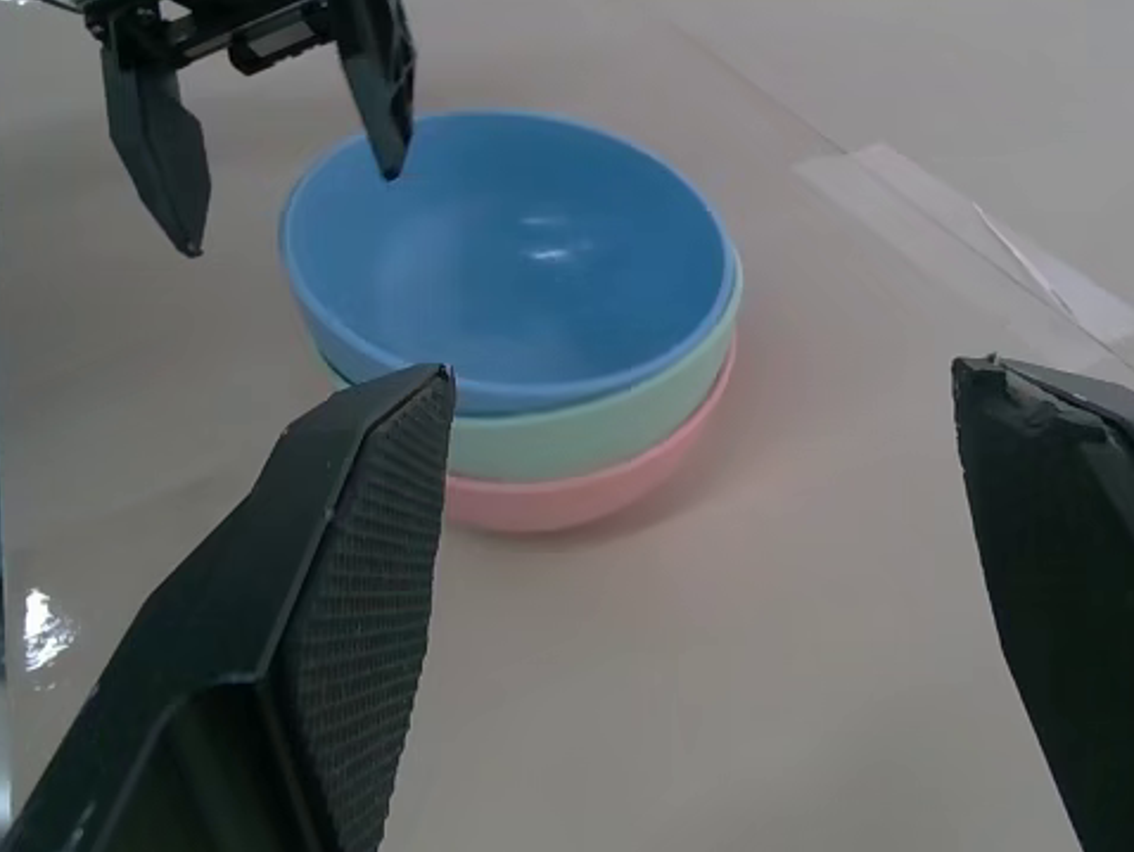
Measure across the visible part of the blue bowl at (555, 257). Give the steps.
Real span: about 12.8 cm
Edges: (290, 278), (725, 244)
Apparent span = sqrt((725 - 290)^2 + (278 - 244)^2) = 436 px
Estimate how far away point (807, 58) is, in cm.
56.7
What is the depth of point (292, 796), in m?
0.060
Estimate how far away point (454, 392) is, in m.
0.106
